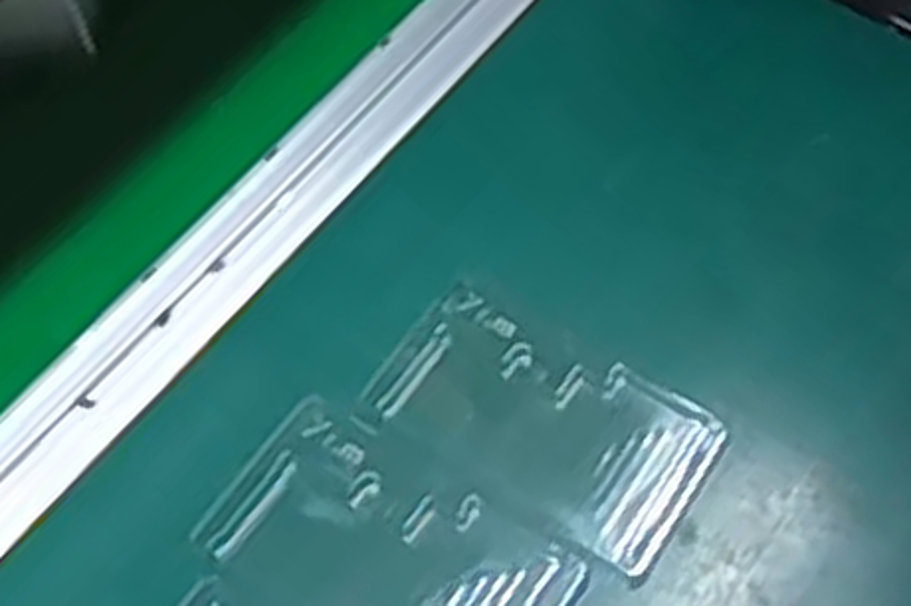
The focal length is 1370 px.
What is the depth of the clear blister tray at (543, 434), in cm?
52.3
